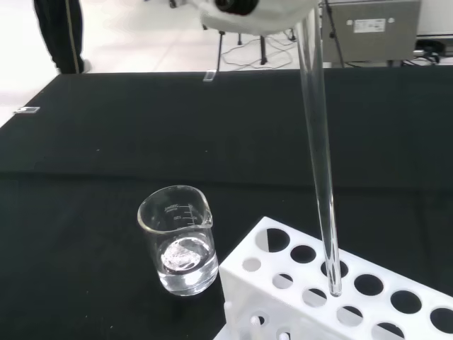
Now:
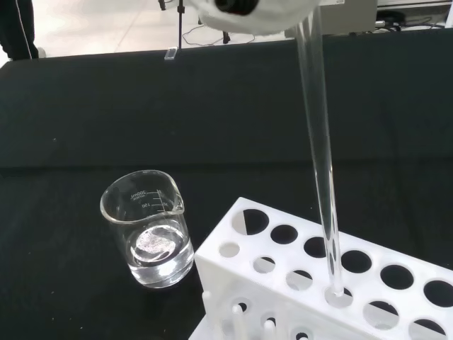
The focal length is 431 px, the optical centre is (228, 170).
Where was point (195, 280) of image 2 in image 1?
[218, 290]
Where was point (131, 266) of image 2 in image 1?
[160, 273]
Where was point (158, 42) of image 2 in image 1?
[198, 60]
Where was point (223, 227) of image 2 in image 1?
[247, 243]
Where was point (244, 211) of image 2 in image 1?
[267, 229]
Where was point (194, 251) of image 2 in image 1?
[218, 263]
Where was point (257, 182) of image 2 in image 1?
[283, 203]
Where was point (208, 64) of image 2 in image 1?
[244, 88]
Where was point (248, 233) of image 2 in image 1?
[269, 250]
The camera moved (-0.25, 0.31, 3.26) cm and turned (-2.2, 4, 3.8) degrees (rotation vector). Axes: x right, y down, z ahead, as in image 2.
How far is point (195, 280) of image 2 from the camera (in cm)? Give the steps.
In image 1: (218, 290)
Lens distortion: small
Corrected for the turn = (218, 290) rotated by (2.2, -4, -3.8) degrees = (195, 274)
Disparity in y = 274 - 280 = -6 px, too small to triangulate
Estimated depth: about 42.3 cm
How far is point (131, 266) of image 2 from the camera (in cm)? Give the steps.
In image 1: (160, 273)
Lens distortion: small
Corrected for the turn = (160, 273) rotated by (2.2, -4, -3.8) degrees = (136, 262)
Disparity in x = 136 - 131 = 5 px, too small to triangulate
Estimated depth: about 40.8 cm
